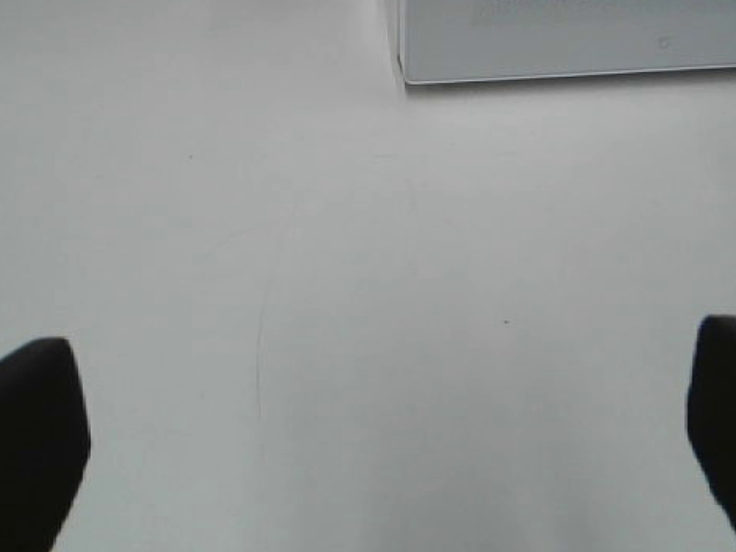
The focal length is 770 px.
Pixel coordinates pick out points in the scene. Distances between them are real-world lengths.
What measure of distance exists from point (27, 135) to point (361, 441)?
0.317 m

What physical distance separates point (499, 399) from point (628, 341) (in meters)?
0.080

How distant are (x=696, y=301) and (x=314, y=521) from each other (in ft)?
0.782

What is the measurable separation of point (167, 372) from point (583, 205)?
26.3 cm

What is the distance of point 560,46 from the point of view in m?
0.502

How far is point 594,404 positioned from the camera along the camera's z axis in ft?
1.300

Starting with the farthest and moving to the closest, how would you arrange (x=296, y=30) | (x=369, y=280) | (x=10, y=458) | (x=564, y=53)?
(x=296, y=30)
(x=564, y=53)
(x=369, y=280)
(x=10, y=458)

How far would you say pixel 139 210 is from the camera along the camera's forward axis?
481 mm

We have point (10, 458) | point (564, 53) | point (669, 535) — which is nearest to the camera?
point (10, 458)

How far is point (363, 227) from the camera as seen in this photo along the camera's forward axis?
469 mm

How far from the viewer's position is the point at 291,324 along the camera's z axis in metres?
0.429

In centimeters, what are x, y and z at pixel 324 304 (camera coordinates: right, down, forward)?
(-2.5, 1.6, 43.7)

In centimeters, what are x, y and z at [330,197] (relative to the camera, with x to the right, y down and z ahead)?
(-2.4, -4.9, 48.3)

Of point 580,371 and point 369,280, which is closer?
point 580,371

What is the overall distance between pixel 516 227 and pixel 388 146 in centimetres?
10.5

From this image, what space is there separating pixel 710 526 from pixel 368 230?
236 millimetres

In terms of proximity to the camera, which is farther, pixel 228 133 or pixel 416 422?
pixel 228 133

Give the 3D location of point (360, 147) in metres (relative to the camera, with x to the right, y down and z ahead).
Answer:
(-0.005, -0.085, 0.509)

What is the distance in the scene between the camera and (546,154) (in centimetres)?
50.0

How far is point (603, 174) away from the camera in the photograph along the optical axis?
0.488 m

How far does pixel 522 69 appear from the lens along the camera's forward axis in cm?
51.7

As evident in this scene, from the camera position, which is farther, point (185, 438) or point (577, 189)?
point (577, 189)

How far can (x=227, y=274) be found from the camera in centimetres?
45.0
